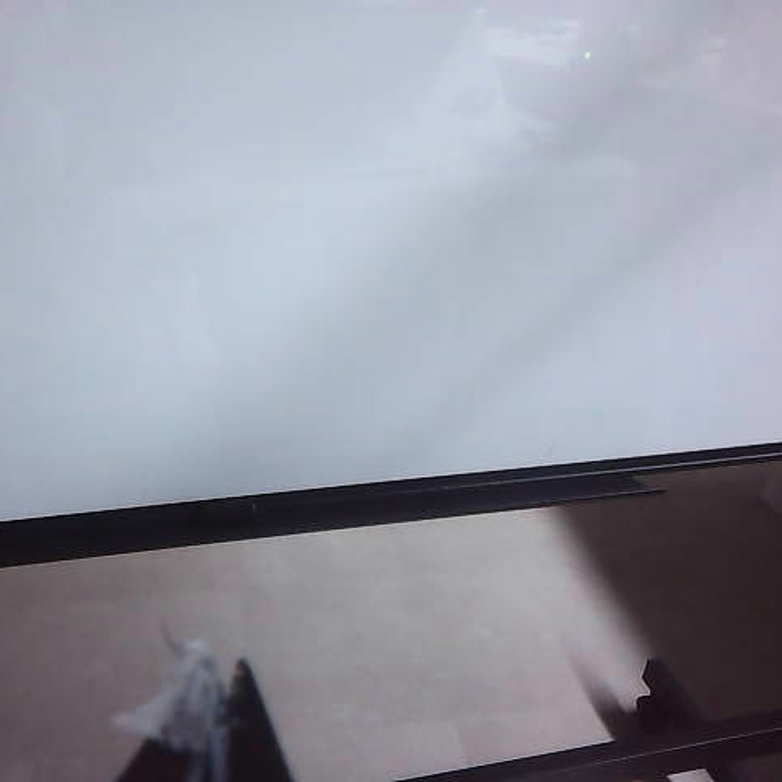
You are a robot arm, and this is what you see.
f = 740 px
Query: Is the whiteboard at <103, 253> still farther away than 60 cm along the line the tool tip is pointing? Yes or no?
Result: No
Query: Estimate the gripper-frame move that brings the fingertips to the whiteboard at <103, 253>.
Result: Move the gripper 9.1 cm to the left, 4.2 cm down and 30.3 cm forward.
